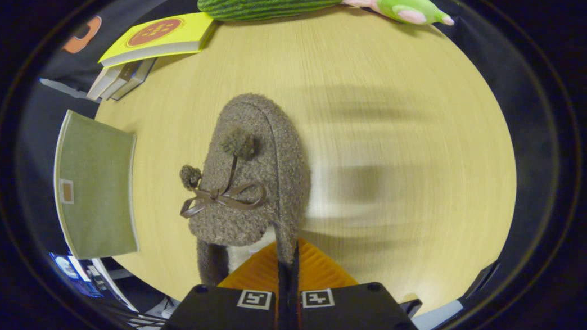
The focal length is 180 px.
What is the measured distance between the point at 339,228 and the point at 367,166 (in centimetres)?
7.1

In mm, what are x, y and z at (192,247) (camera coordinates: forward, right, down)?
(182, -128, 121)

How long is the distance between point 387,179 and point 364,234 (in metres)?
0.062

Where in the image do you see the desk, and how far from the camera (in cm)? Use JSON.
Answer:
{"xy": [398, 103], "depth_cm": 16.7}

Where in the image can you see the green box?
(95, 184)

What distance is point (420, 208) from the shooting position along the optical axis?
0.456 feet

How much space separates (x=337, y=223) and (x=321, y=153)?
77mm

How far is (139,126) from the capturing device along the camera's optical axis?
0.252 metres

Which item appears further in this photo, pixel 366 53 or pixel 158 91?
pixel 158 91

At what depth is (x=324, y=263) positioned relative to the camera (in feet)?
0.332

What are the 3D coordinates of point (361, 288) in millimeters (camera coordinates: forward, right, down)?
(63, 34, 69)

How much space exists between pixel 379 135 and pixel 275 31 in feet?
0.895

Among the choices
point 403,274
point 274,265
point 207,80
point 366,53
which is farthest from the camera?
point 207,80

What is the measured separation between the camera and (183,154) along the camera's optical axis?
0.681ft

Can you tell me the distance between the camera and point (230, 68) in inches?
8.90

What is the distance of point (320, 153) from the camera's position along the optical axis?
17.1cm

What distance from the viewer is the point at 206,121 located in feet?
0.690

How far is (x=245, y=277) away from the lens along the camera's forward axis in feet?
0.273

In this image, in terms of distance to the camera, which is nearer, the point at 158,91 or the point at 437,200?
the point at 437,200
